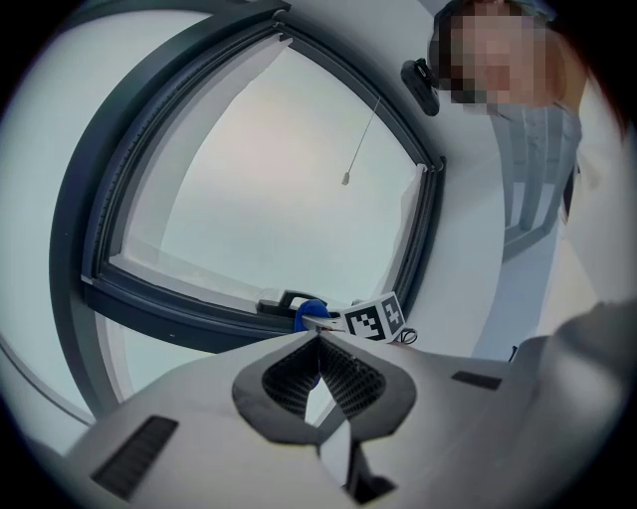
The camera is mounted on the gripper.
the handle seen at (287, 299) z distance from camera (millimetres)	335
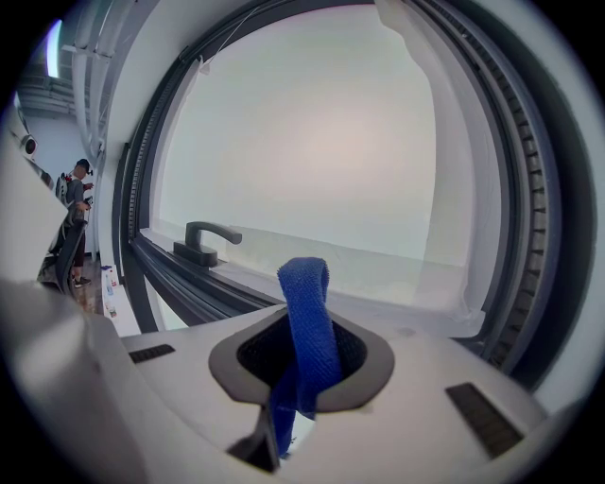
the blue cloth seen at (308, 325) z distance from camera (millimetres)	65
